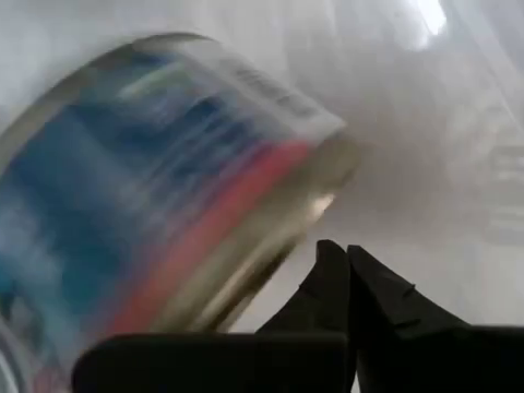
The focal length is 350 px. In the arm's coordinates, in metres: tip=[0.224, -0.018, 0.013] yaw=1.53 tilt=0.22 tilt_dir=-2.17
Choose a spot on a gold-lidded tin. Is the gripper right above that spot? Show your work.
Gold-lidded tin: pixel (155, 185)
Going straight down, the gripper lands at: (351, 236)
Error right in the image ≈ -0.048 m
Error up in the image ≈ 0.025 m
Image right, in the arm's axes = (cos(yaw), sin(yaw)) = (cos(1.53), sin(1.53)) = (0.041, 0.999)
Image up, in the arm's axes = (-sin(yaw), cos(yaw)) = (-0.999, 0.041)
Move = error right × image right + error up × image up = -0.048 × (0.041, 0.999) + 0.025 × (-0.999, 0.041) = (-0.027, -0.047) m
Goal = tip + move = (0.224, -0.018) + (-0.027, -0.047) = (0.197, -0.065) m
Length of the move = √((-0.027)² + (-0.047)²) = 0.054 m
Lined up (within 0.02 m)? 0.054 ≥ 0.02, so no
